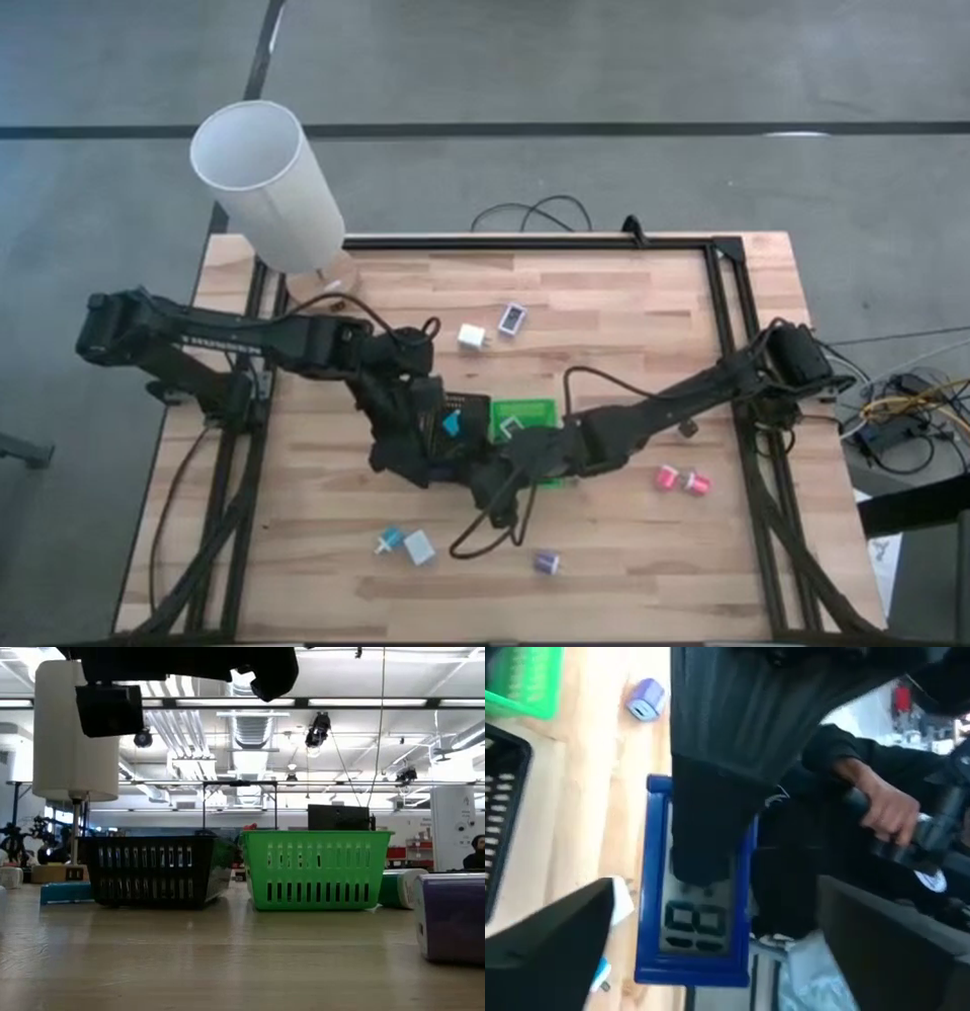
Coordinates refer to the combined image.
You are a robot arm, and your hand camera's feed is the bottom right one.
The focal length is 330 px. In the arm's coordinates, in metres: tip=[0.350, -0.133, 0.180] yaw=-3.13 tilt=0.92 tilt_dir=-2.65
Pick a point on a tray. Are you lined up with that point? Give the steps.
Tray: pixel (497, 829)
Going straight down, the gripper lands at: (500, 865)
Gap right in the picture ≈ -0.016 m
Gap up in the picture ≈ 0.024 m
Picture right, in the arm's axes = (cos(yaw), sin(yaw)) = (cos(-3.13), sin(-3.13)) = (-1.000, -0.012)
Picture up, in the arm's axes = (-sin(yaw), cos(yaw)) = (0.012, -1.000)
Move = gap right × picture right + gap up × picture up = -0.016 × (-1.000, -0.012) + 0.024 × (0.012, -1.000) = (0.016, -0.024) m
New position = tip + move = (0.350, -0.133) + (0.016, -0.024) = (0.366, -0.157) m
Length of the move = √(0.016² + (-0.024)²) = 0.029 m
Lined up (within 0.02 m)? 0.029 ≥ 0.02, so no
